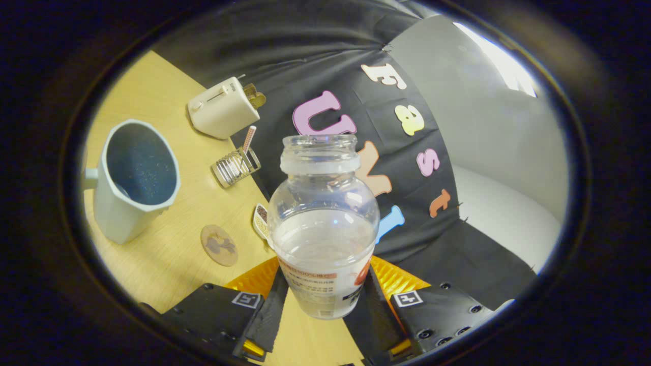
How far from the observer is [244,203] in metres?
0.385

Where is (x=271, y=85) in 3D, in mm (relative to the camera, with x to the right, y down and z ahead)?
(-333, -685, 733)

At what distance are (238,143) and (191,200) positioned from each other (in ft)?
2.152

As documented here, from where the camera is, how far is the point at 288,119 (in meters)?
0.788

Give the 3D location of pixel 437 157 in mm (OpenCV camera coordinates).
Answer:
(857, -287, 1105)

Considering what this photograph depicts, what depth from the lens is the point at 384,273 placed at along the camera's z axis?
10.0 centimetres

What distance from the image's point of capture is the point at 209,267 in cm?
14.5

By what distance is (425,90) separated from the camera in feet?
3.194

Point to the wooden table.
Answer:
[168, 264]

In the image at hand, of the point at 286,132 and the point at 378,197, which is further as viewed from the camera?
the point at 378,197

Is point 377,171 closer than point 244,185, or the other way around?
point 244,185

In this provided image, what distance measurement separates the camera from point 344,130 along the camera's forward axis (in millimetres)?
859

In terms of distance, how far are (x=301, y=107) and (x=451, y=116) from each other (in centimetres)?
116.4

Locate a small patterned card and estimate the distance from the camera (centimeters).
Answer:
[261,220], 38.6 centimeters

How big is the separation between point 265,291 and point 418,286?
9.5cm

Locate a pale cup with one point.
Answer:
[133, 178]

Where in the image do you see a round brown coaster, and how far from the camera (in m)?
[219, 245], 0.192 m

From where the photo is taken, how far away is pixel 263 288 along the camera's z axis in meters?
0.080

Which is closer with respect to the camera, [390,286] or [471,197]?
[390,286]

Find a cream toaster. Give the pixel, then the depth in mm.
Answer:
[223,108], 288 mm

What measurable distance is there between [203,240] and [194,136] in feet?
0.979

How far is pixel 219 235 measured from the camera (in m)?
0.208

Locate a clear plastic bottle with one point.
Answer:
(322,223)
